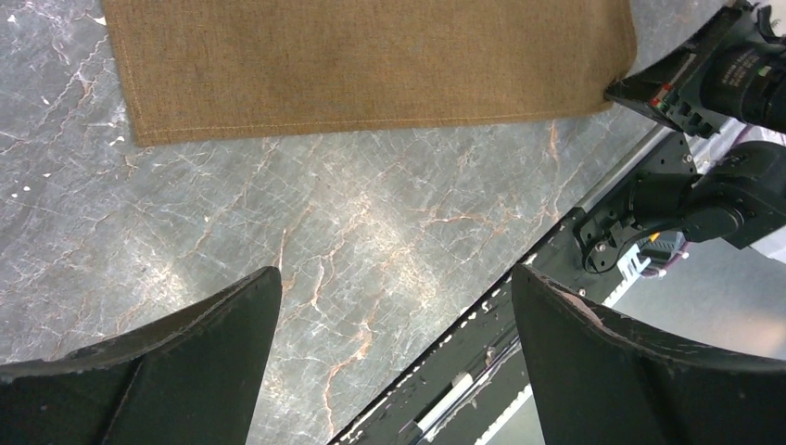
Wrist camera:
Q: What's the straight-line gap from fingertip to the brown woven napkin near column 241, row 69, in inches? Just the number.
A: 8.7
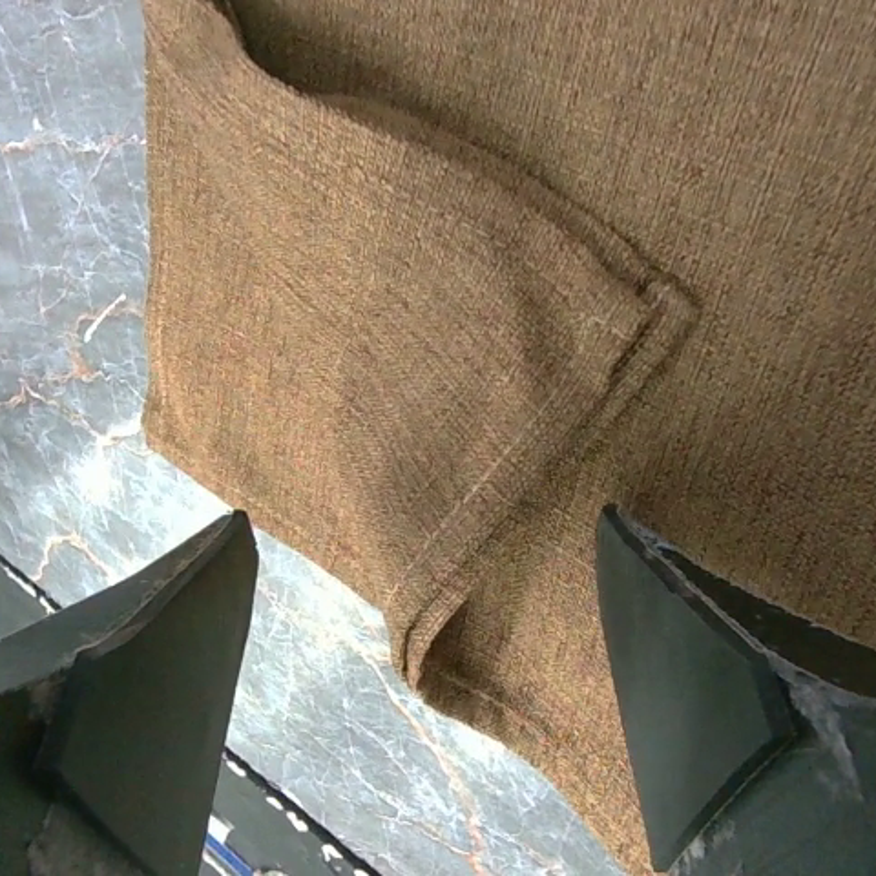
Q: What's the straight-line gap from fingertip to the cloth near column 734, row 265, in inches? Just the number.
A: 2.8
